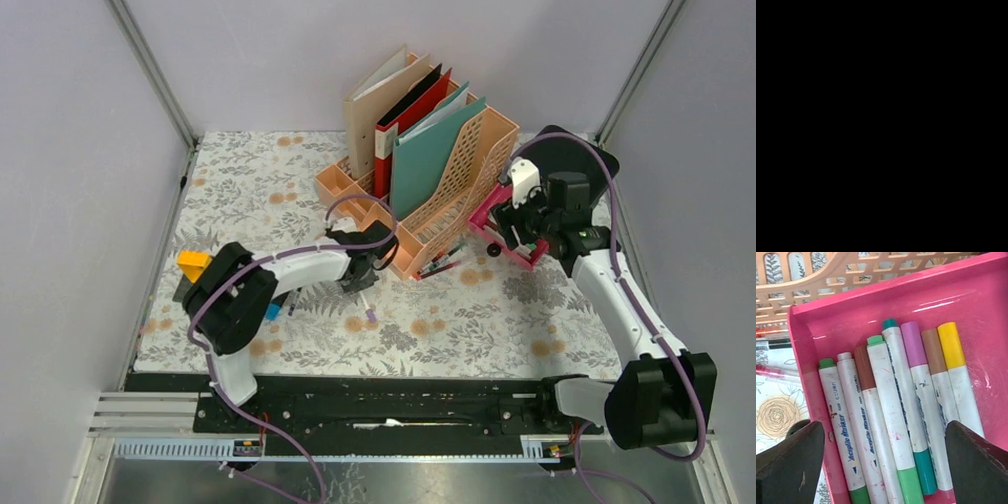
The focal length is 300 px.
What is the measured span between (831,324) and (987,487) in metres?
0.16

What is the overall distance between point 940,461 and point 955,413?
1.33 inches

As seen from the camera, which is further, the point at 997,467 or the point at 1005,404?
the point at 1005,404

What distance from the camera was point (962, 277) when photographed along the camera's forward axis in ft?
0.63

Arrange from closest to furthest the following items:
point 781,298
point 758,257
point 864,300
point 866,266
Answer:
point 864,300 < point 866,266 < point 781,298 < point 758,257

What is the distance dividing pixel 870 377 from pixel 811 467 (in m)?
0.09

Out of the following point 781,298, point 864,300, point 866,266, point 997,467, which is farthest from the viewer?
point 781,298

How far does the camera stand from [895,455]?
7.92 inches

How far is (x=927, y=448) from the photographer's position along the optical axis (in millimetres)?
201

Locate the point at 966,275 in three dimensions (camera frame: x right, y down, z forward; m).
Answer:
(0.054, -0.065, 0.191)

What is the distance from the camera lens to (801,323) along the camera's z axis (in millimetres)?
199

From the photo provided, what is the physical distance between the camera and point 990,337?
205 mm

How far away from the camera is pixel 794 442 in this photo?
4.31 inches

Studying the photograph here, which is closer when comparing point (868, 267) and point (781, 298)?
point (868, 267)

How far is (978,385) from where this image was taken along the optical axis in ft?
0.67

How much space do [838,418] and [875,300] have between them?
82 mm

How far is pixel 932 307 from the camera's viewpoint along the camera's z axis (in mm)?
207

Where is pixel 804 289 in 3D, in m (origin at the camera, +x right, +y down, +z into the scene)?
(-0.061, -0.069, 0.239)

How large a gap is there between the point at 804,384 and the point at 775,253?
0.651 ft

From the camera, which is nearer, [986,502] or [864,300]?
[986,502]

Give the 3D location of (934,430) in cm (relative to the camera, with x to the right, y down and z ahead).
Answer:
(3.5, 3.5, 19.9)

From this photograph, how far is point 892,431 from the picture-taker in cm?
20.1

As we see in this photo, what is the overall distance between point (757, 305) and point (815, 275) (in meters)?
0.08
